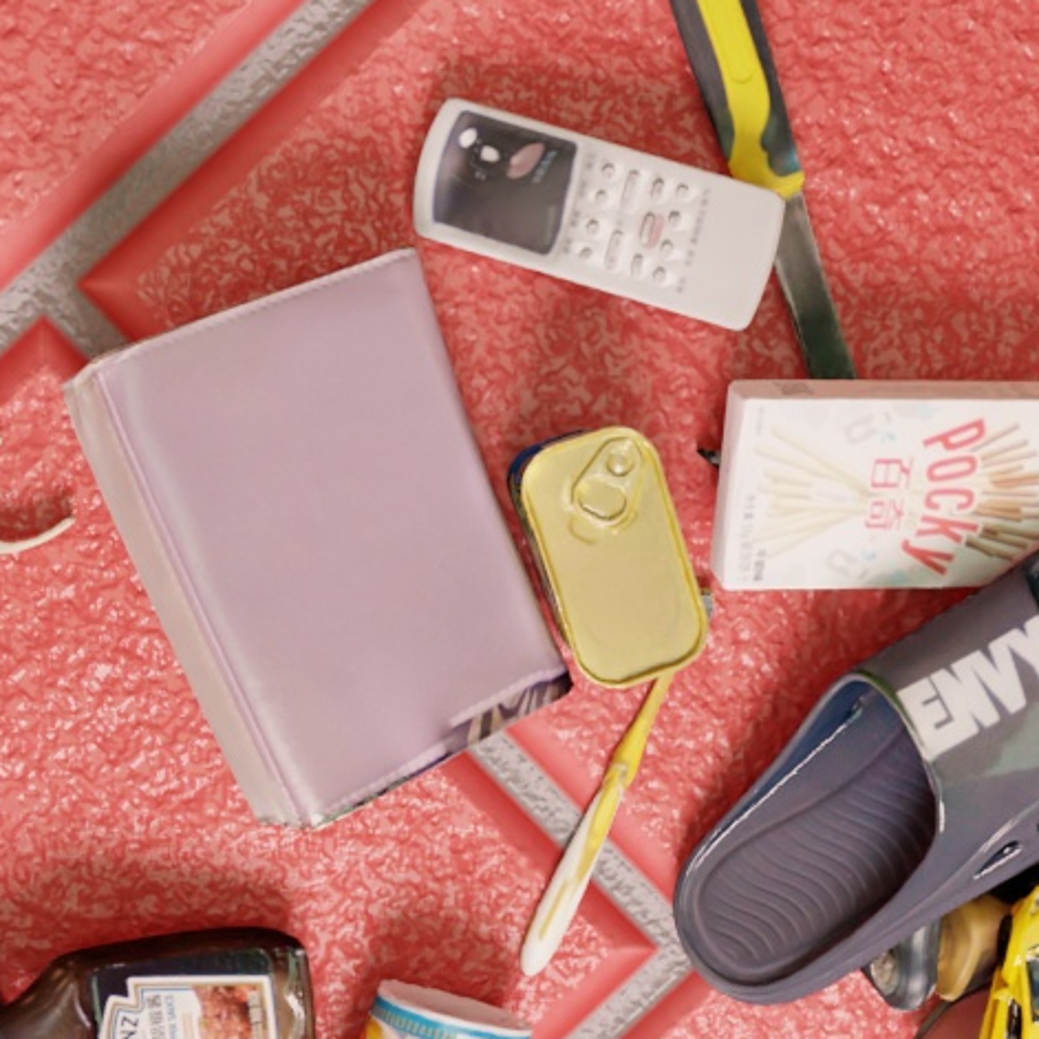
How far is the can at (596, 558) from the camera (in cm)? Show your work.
Opposite edges: (566, 434), (649, 681)
True size parallel to the image plane ≈ 10.8 cm
Apparent size = √((649 − 566)² + (681 − 434)²) = 261 px
Focal length ≈ 2020 px
Depth = focal length × true size / apparent size = 2020 × 10.8 / 261 = 83.6 cm
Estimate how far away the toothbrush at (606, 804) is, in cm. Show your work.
Opposite edges: (668, 672), (525, 974)
True size parallel to the image plane ≈ 14.8 cm
Apparent size = √((668 − 525)² + (974 − 672)²) = 334 px
Depth = focal length × true size / apparent size = 2020 × 14.8 / 334 = 89.5 cm
